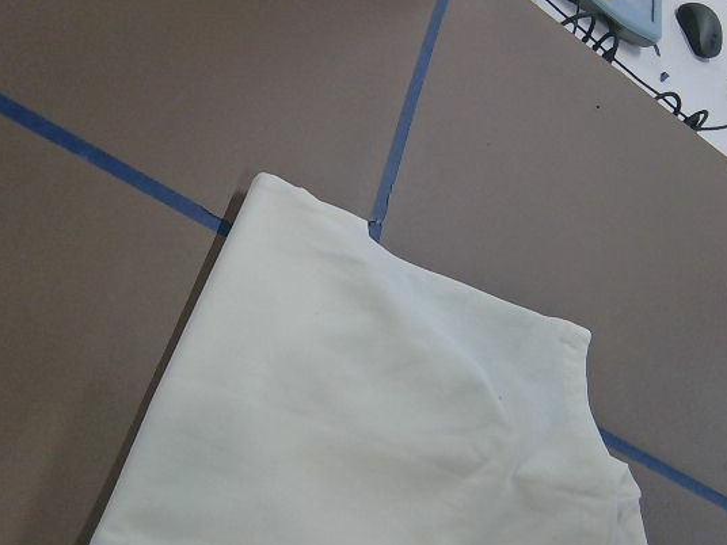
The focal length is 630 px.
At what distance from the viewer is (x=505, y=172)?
0.501 meters

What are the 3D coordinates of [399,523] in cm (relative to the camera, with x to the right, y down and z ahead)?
(1.9, 13.1, 32.8)

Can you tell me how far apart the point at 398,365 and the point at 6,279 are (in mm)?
210

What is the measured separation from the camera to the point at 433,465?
1.160 feet

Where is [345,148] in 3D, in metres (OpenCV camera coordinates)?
(-0.012, -0.083, 0.422)

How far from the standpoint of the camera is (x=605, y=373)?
18.61 inches

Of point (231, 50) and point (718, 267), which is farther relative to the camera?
point (718, 267)

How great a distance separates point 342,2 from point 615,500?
405mm

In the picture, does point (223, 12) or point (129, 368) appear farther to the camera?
point (223, 12)

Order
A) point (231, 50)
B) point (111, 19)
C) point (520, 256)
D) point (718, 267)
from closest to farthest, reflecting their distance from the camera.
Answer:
point (111, 19) → point (231, 50) → point (520, 256) → point (718, 267)

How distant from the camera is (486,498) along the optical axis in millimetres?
365

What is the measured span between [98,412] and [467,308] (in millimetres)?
238

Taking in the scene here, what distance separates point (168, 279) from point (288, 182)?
103 mm

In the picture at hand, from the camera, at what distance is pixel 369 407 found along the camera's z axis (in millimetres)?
351

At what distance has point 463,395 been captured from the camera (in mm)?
388

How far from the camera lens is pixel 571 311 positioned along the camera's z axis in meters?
0.479

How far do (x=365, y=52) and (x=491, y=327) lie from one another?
0.223m

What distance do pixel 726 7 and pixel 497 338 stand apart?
45.56 inches

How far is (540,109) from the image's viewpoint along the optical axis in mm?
564

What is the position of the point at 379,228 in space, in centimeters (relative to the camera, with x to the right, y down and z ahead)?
(1.0, -2.9, 41.0)

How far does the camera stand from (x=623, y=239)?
55.3 centimetres

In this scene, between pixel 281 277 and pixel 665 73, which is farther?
pixel 665 73

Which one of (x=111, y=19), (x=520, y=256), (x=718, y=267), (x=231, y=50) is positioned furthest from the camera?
(x=718, y=267)
